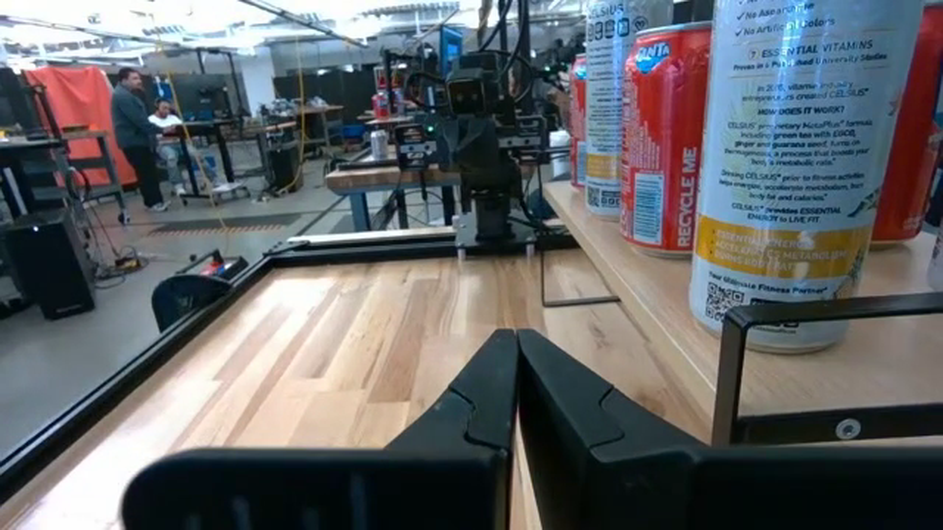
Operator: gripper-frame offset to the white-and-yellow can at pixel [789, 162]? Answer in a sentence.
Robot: It's 9.0 cm to the right, 3.6 cm up and 5.8 cm forward.
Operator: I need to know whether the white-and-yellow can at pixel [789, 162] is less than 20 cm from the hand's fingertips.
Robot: Yep.
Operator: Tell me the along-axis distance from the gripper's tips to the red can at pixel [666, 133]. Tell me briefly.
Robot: Roughly 16.0 cm ahead of the tips.
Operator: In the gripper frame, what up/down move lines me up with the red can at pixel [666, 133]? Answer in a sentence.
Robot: In the end effector's frame, the vertical correction needed to align with the red can at pixel [666, 133] is 3.7 cm up.
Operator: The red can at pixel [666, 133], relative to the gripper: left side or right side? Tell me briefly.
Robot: Easy: right.
